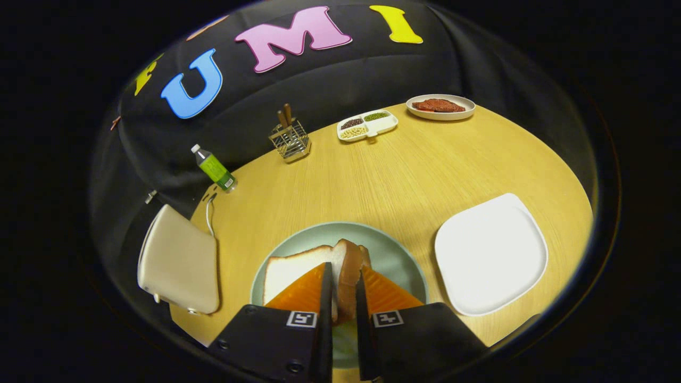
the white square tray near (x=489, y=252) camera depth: 13.4cm.
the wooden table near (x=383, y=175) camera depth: 28.1cm.
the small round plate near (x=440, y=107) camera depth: 34.0cm.
